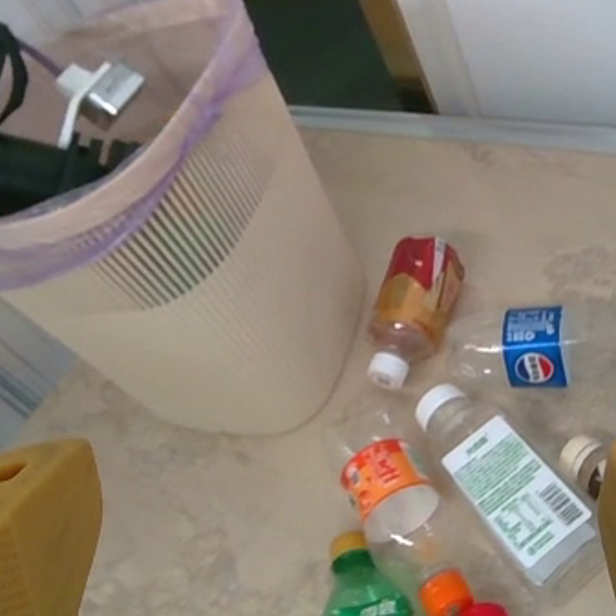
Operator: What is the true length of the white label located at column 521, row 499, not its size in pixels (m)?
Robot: 0.090
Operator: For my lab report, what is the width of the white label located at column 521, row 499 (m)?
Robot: 0.053
